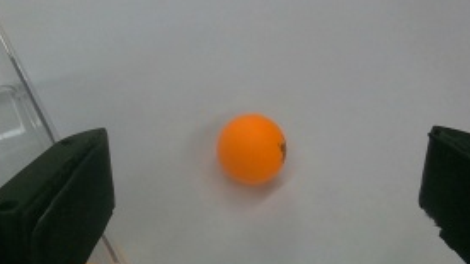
Q: Suppose someone pokes the box located at (14, 62) so it slides right in the picture; does it go away from the centre or toward the centre of the frame? Return JSON.
A: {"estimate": "toward the centre"}
Q: If a grasp were aimed at the exact centre of this view, on which side of the box located at (14, 62) would the gripper close, right or left? Return JSON.
A: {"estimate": "right"}
